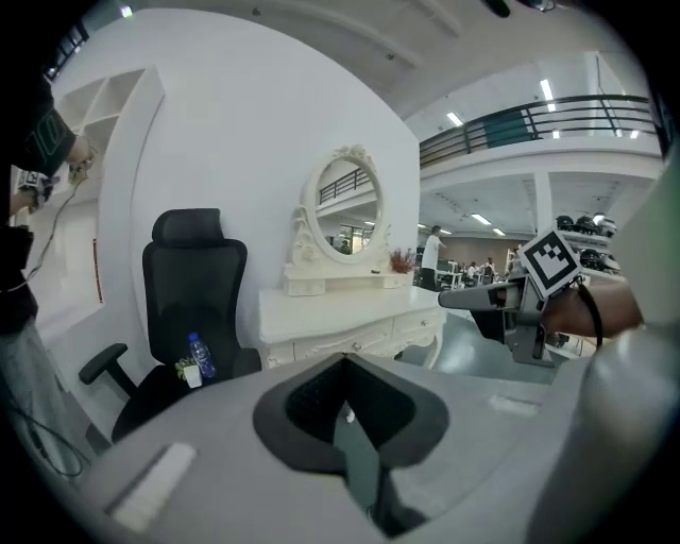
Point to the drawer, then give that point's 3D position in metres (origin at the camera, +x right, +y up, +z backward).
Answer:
[352,343], at (0.037, -0.235, -0.511)

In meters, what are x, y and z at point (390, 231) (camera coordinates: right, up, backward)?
(0.337, 0.291, -1.051)

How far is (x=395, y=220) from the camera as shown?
3.516ft

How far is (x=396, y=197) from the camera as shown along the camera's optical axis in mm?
1052

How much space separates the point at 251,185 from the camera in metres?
0.687

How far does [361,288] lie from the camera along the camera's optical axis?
927mm

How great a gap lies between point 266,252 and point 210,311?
385mm

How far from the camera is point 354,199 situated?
0.931m

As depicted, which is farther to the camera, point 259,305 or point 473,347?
point 473,347

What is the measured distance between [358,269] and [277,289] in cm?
47.3

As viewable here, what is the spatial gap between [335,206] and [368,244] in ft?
1.028

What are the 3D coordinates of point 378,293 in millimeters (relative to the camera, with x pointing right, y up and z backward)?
(202, -109, -844)

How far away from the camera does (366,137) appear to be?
870mm

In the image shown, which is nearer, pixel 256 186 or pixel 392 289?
pixel 256 186

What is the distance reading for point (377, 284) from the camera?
38.42 inches

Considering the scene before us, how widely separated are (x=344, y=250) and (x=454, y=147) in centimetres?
314.7

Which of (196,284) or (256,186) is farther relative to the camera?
(256,186)

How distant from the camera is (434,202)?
3408mm
